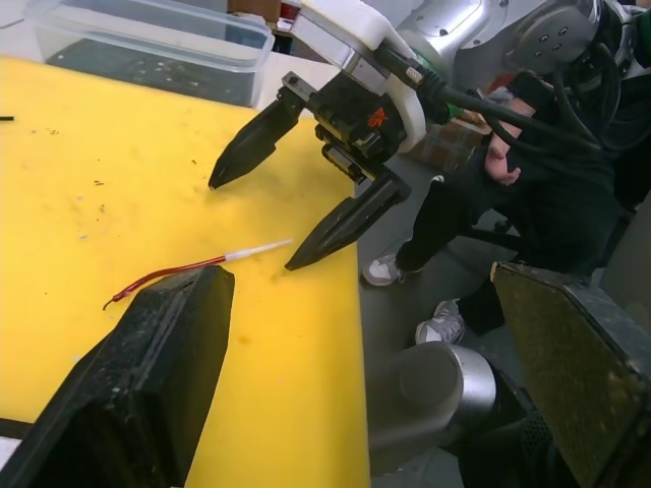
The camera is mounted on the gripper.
What distance separates pixel [178, 256] from the camera?
A: 0.135 m
B: 0.219 m
B
Find which of pixel [192, 223] and pixel [249, 436] lies farther from the camera.
A: pixel [249, 436]
B: pixel [192, 223]
B
What's the camera's distance to pixel [240, 151]?
A: 0.485 m
B: 0.257 m
B
Which is closest to the camera between pixel [36, 34] and pixel [563, 239]?
A: pixel [563, 239]
B: pixel [36, 34]
B
In this image, is pixel [188, 359] over 0.039 m away from the camera?
A: No
B: Yes
B
